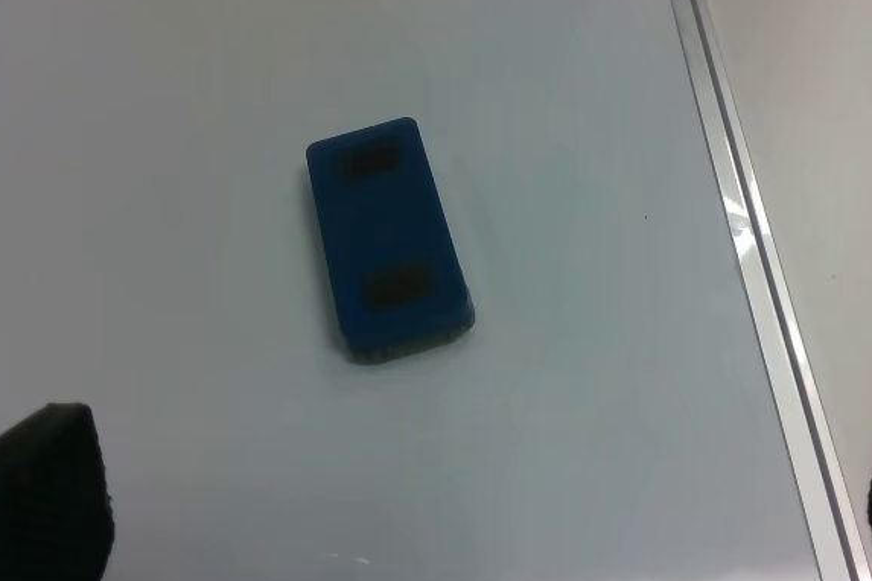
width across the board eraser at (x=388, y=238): 5.5 cm
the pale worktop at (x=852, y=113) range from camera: 44.2 cm
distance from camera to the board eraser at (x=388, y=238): 40.1 cm
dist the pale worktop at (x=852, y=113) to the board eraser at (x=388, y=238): 23.1 cm
